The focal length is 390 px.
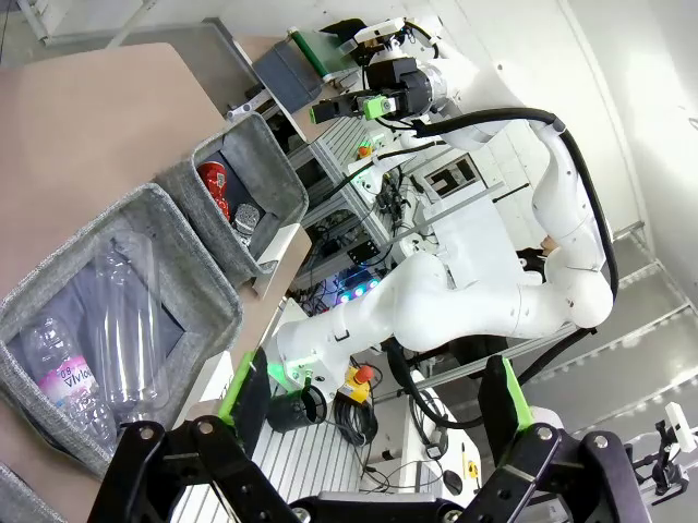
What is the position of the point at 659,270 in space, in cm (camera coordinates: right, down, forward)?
(258.5, -9.4, 267.6)

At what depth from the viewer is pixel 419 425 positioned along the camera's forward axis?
3.669 ft

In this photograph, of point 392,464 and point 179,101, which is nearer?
point 179,101

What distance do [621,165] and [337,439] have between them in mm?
3329

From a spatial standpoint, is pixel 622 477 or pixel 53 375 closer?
pixel 622 477

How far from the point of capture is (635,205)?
2.971m

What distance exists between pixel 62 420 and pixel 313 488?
64.9 cm

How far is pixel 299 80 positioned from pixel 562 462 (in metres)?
1.694

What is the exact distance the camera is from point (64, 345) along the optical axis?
12.55 inches

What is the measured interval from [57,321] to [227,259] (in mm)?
263

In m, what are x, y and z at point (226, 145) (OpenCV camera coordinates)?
(-0.258, -0.269, 0.717)

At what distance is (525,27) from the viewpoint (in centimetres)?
242.1

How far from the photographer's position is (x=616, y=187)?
9.618ft

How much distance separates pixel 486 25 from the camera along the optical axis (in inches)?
98.02

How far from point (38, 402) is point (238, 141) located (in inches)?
24.00

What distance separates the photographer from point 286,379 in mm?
847

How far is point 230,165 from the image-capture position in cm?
74.1

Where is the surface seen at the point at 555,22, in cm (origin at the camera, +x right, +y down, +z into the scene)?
(155.0, -202.5, 232.3)

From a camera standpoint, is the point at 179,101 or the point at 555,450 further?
the point at 179,101

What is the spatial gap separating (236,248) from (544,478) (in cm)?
49.9

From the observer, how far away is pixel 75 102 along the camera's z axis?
0.465 meters

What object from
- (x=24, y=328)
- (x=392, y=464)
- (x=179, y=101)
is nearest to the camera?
(x=24, y=328)

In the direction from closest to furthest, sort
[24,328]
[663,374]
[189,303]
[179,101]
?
[24,328]
[189,303]
[179,101]
[663,374]
